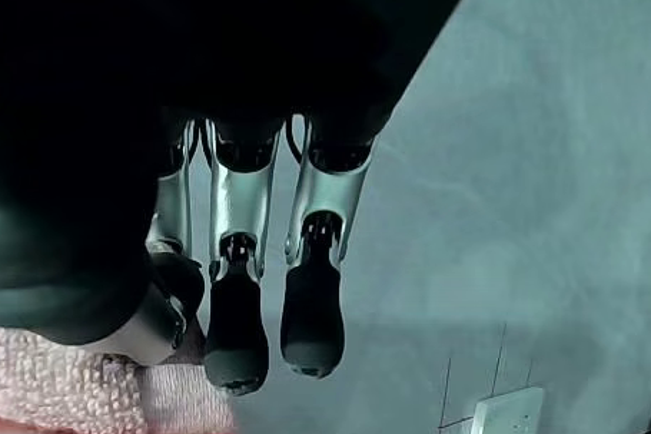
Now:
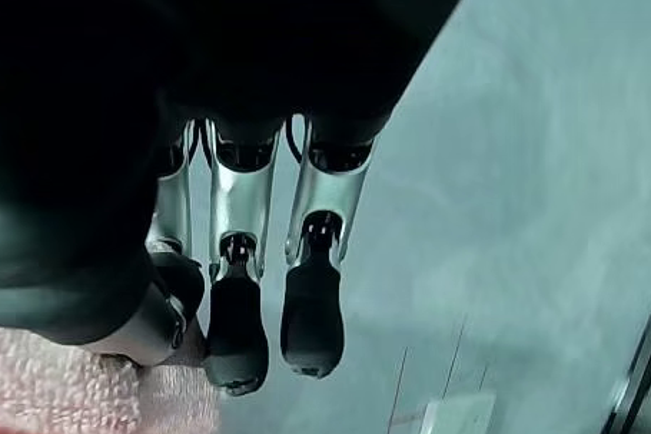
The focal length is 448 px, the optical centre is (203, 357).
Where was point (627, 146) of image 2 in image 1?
out of view
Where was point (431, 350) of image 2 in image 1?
[475, 349]
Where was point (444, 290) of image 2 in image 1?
[483, 287]
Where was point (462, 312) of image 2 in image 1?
[504, 309]
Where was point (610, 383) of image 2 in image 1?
out of view
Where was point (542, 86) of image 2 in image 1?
[564, 78]
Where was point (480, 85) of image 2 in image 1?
[503, 83]
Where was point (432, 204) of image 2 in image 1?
[466, 203]
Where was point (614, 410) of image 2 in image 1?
out of view
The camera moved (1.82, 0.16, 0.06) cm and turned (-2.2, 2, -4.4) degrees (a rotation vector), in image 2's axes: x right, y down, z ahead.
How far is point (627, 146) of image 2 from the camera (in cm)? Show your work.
Same point in image 1: out of view, so can't triangulate
Depth ≈ 37.6 cm
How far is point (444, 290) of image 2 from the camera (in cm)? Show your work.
Same point in image 1: (483, 287)
Lens distortion: small
Corrected for the turn = (483, 287) rotated by (2.2, -2, 4.4) degrees = (468, 292)
Disparity in x = 468 - 444 = 24 px
Pixels from centre = 468 - 203 = 265 px
Depth = (focal length × move right - pixels from centre × move ahead) / disparity = (448 × 1.82 - 265 × 0.06) / 24 = (815.36 - 15.9) / 24 = 799.46 / 24 = 33.3 cm
